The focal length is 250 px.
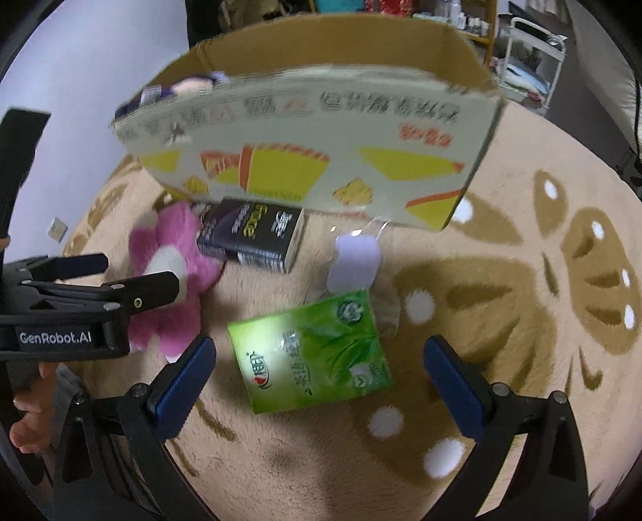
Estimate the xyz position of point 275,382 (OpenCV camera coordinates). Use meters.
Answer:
(-0.022, 0.057, 0.111)

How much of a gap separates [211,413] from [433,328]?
0.155 m

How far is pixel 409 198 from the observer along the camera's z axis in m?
0.136

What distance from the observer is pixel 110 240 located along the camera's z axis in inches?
8.57

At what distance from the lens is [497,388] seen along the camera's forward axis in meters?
0.061

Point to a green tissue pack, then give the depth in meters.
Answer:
[313,353], 0.111 meters

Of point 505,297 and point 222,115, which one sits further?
point 505,297

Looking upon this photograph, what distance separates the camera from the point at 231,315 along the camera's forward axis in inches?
6.28

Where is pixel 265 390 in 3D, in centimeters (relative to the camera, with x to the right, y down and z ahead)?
(-2.7, 6.2, 11.1)

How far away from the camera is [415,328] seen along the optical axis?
0.139 m

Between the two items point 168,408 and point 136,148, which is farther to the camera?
point 136,148

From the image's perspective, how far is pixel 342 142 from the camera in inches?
4.29

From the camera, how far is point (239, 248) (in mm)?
149

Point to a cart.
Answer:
[529,52]

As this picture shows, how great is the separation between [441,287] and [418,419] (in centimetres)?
8.4

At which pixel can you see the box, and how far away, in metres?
(321, 152), 0.119 metres

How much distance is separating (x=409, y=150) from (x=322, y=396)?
0.125 meters

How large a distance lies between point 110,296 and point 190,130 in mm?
101

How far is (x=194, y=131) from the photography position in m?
0.116

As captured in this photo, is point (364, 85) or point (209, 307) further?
point (209, 307)
